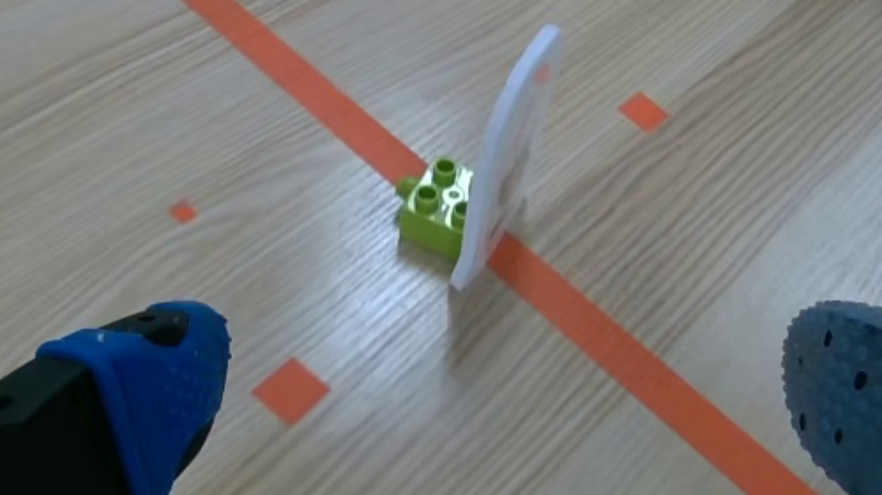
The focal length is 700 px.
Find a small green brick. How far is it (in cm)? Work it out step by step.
Location: (433, 209)
Edge pixels: (423, 247), (438, 159)
Span in the image = √((438 − 423)² + (247 − 159)²) = 89 px
Physical span ≈ 3.5 cm
Depth = focal length × physical span / span in the image = 700 × 3.5 / 89 = 27.5 cm
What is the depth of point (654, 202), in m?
0.309
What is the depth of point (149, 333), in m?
0.097
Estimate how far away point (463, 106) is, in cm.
32.4
